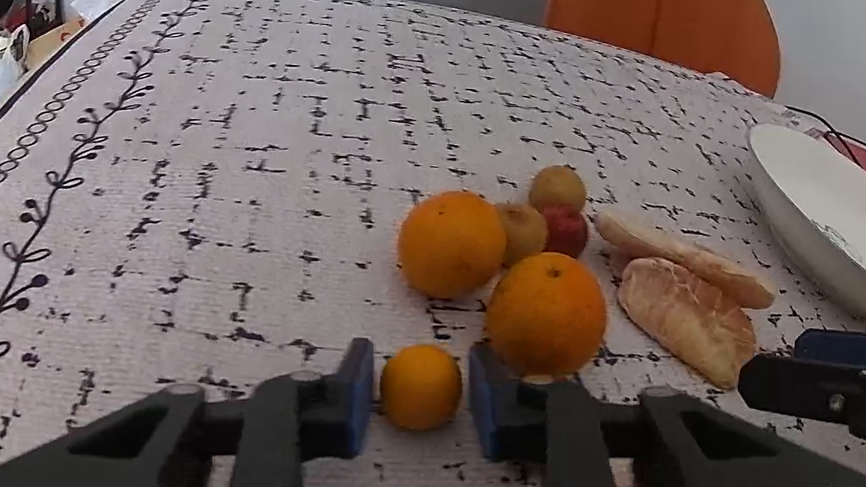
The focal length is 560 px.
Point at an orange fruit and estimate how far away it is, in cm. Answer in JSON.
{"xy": [543, 323], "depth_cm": 16.8}
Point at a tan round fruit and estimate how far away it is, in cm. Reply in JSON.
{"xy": [556, 185], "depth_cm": 24.6}
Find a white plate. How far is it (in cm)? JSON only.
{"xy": [831, 215], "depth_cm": 34.3}
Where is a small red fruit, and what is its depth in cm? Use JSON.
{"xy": [564, 221], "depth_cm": 22.9}
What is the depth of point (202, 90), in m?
0.279
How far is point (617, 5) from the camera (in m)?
0.738
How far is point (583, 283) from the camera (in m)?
0.176
